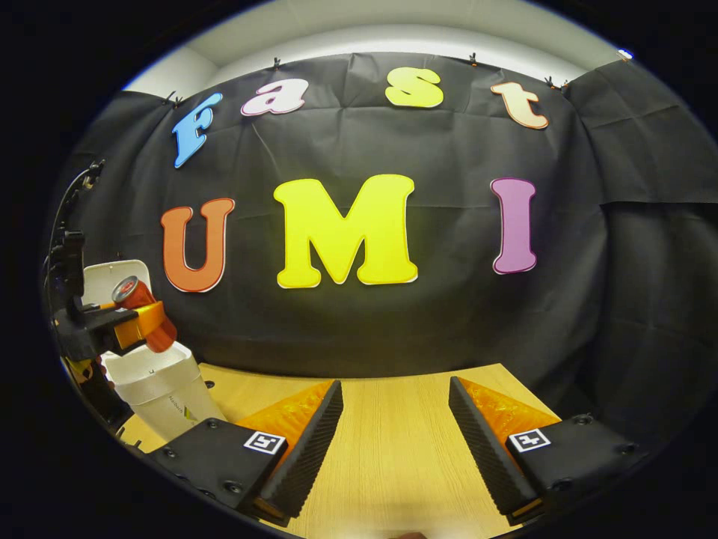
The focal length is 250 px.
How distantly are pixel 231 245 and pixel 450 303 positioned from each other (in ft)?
2.046

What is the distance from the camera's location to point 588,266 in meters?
0.546

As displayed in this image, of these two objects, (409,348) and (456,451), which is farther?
(409,348)

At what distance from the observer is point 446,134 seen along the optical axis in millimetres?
547

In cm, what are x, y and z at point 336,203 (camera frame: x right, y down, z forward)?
(-6.1, -18.7, 58.2)

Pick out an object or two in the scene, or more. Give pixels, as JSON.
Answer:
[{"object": "light wooden desktop", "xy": [395, 464]}, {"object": "bin", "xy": [159, 389]}, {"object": "can", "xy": [160, 337]}]

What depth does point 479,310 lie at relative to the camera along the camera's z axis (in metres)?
0.605

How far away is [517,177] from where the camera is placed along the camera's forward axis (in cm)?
54.3

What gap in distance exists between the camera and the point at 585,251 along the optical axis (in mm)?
545

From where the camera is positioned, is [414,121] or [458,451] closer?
[458,451]

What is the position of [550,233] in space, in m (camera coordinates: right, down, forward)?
(0.586, -0.137, 0.554)

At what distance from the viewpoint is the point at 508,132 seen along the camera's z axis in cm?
52.9

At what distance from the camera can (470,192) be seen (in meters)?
0.560

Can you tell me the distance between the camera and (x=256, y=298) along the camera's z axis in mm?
606

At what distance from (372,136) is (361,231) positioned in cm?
30.7

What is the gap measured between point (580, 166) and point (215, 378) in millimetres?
1530

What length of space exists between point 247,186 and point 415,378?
798 millimetres
